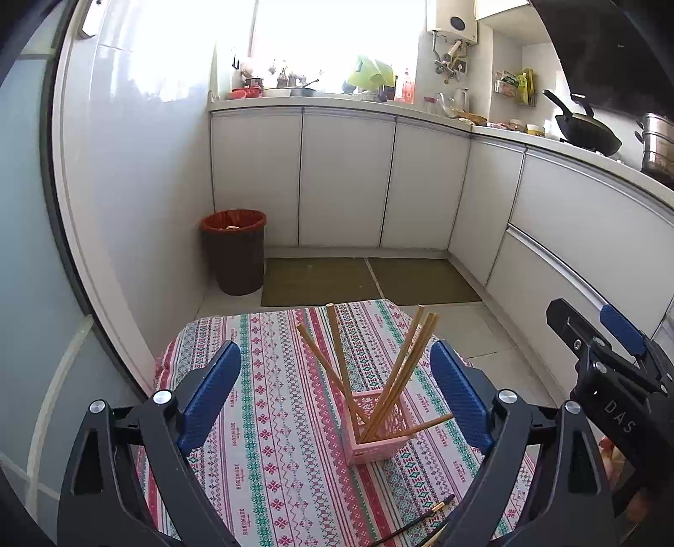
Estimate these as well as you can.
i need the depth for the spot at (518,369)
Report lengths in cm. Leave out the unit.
74.5
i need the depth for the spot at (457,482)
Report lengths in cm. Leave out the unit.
25.6
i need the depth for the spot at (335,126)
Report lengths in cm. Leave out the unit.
95.6
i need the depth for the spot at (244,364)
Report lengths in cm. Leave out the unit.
43.4
